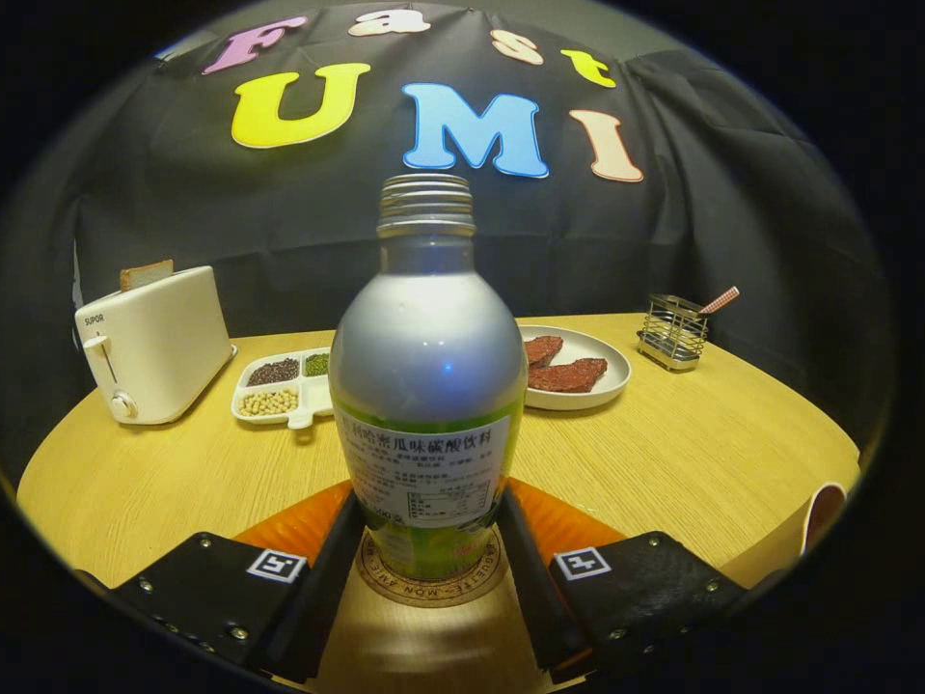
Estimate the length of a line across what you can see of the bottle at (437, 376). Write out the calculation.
True size: about 5.6 cm
Edge pixels: (330, 376), (526, 376)
Size in the image = 526 - 330 = 196 px
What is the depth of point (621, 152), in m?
0.566
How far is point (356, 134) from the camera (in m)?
0.466
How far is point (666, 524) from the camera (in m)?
0.148
